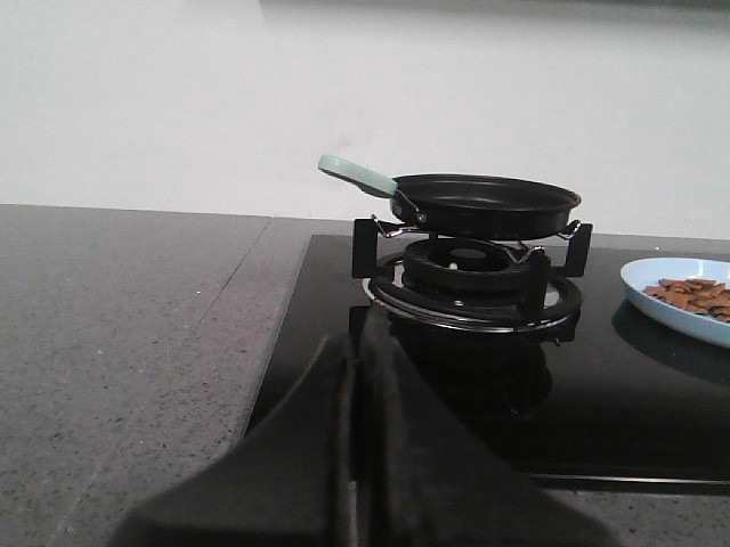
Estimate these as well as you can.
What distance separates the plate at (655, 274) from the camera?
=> approx. 0.52 m
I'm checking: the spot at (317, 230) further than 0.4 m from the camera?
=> yes
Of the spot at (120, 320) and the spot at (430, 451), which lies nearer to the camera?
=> the spot at (430, 451)
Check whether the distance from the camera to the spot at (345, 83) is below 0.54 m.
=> no
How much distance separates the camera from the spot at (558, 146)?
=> approx. 0.72 m
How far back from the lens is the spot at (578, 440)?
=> approx. 0.28 m
